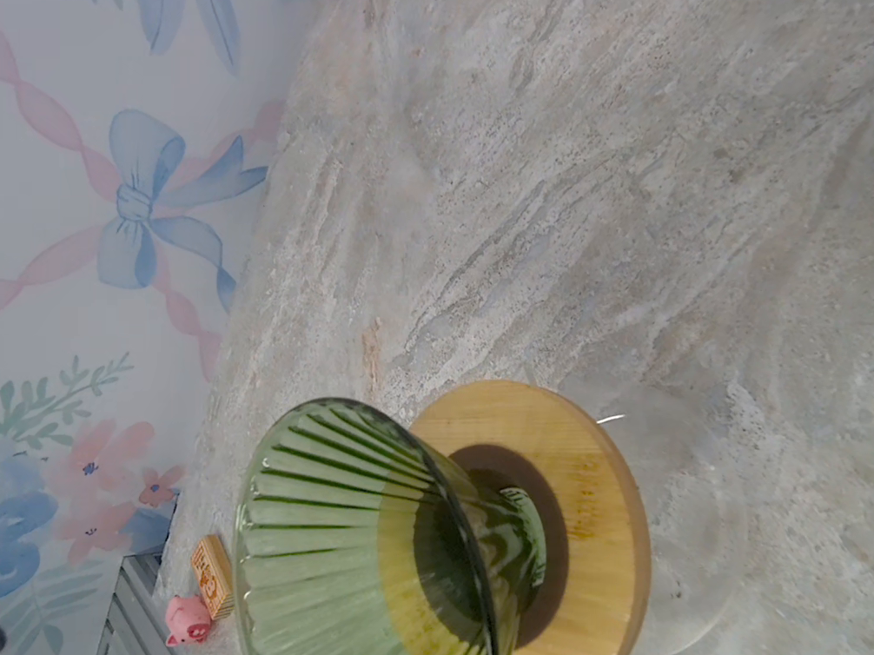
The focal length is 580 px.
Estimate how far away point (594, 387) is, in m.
0.302
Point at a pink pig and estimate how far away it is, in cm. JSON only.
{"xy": [188, 616], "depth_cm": 48.6}
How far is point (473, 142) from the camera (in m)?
0.372
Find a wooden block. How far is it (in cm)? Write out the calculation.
Location: (212, 565)
Endpoints: (204, 538), (224, 614)
Span in pixels = sqrt((224 - 204)**2 + (614 - 538)**2) = 79 px
Physical span ~ 6.2 cm
Depth = focal length * physical span / span in pixels = 580 * 6.2 / 79 = 45.5 cm
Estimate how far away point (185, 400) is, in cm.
61.2
